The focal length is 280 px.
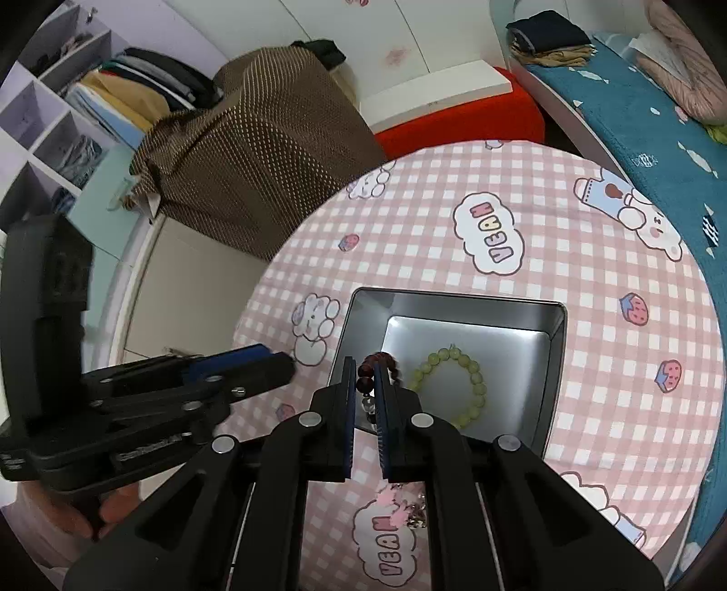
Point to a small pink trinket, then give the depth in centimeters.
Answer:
(401, 513), 17.6 centimeters

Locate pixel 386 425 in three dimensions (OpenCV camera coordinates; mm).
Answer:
(7, 40, 79)

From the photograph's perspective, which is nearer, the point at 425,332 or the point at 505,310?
the point at 505,310

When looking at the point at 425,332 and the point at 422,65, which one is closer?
the point at 425,332

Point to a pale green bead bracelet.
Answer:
(458, 387)

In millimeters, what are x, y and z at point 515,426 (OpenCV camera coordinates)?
(112, 96, 168)

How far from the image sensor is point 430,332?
0.754ft

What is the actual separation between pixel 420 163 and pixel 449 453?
12.68 inches

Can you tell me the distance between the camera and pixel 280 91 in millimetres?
539

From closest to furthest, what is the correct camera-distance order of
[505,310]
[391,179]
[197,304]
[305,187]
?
[505,310] → [391,179] → [305,187] → [197,304]

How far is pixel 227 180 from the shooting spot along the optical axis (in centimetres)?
63.1

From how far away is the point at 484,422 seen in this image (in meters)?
0.18

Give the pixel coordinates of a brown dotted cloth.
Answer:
(254, 150)

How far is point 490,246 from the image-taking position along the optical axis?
0.23 metres

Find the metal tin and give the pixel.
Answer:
(556, 364)

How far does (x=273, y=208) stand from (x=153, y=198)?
0.40 meters

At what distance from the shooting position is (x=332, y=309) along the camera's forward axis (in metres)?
0.29

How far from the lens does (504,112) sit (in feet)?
2.57

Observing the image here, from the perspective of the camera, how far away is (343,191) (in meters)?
0.36

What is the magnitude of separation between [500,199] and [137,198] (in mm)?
905

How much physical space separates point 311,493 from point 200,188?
0.77m

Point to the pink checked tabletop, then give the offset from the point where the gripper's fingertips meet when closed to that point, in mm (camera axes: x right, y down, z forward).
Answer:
(590,273), offset (188, -55, 47)
